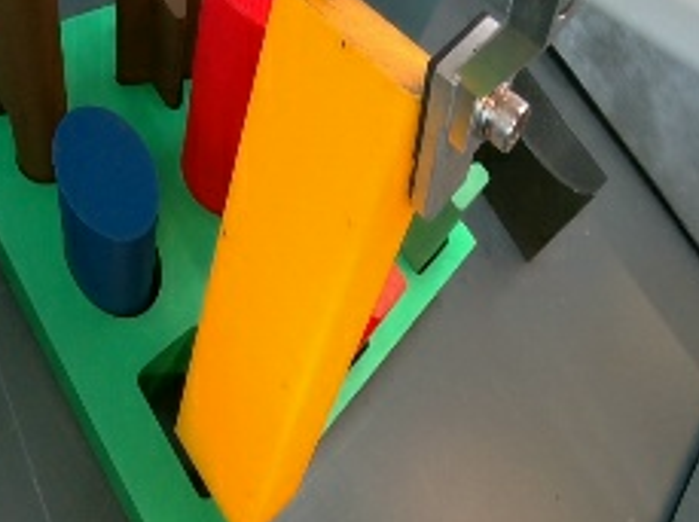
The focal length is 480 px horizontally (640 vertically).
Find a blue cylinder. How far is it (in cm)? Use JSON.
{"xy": [108, 178], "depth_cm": 19.3}
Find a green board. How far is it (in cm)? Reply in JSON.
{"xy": [99, 361], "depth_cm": 21.1}
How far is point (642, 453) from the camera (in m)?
0.36
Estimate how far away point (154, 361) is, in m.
0.22
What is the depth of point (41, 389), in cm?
24.0
